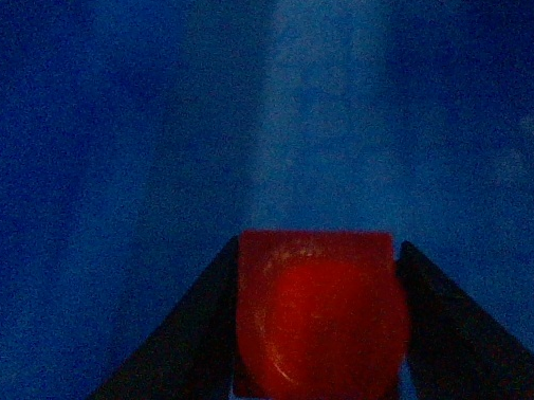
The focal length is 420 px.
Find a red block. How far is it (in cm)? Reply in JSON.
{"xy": [323, 317], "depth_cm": 7.5}
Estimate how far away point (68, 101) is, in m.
0.197
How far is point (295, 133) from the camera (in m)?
0.254
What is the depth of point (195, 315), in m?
0.072
